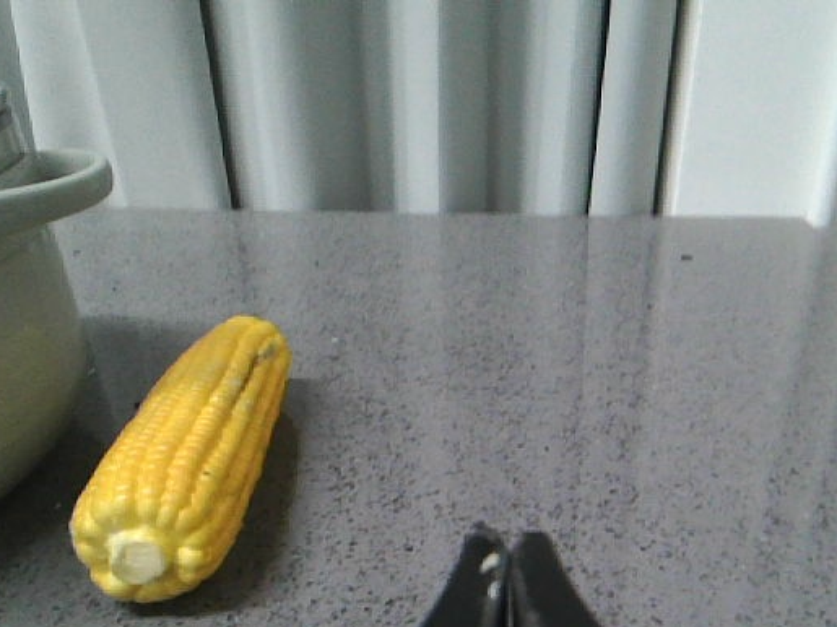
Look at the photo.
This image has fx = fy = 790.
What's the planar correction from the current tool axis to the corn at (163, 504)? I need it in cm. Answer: left by 10.1 cm, down by 4.9 cm
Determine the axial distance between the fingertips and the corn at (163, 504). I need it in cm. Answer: about 11.1 cm
